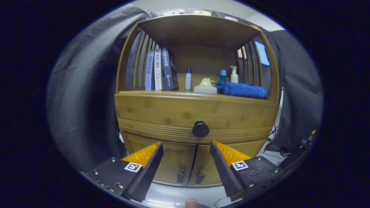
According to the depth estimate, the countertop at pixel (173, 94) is 24.0 centimeters from the camera.
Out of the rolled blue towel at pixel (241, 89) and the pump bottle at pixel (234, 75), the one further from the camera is the pump bottle.
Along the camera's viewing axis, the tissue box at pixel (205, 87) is 27.9 centimeters out.
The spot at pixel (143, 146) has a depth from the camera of 28.0 centimeters.
